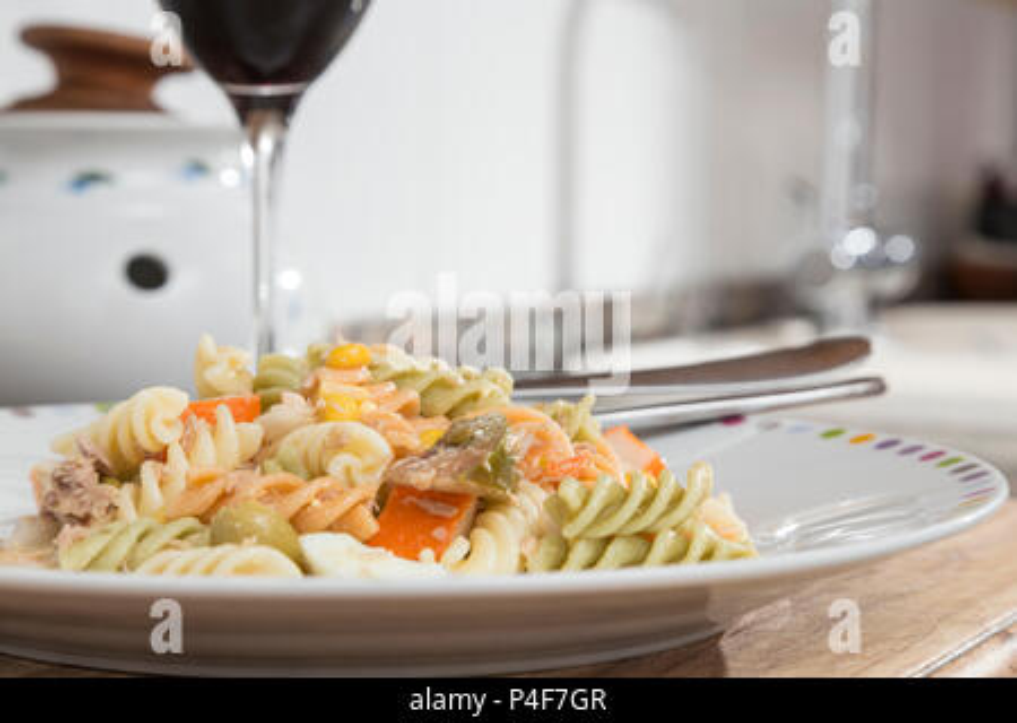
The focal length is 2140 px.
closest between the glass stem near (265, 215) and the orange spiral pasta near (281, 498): orange spiral pasta
